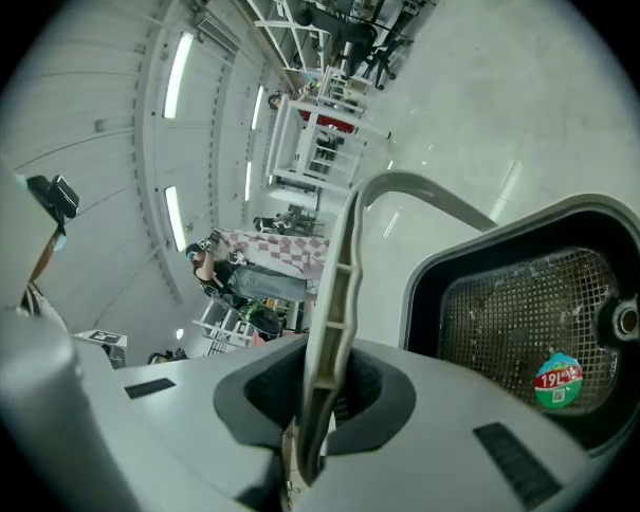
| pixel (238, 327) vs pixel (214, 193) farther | pixel (214, 193) |
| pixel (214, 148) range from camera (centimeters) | 304 |
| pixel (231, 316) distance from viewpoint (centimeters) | 280 |
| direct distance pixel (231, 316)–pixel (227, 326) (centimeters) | 20 |
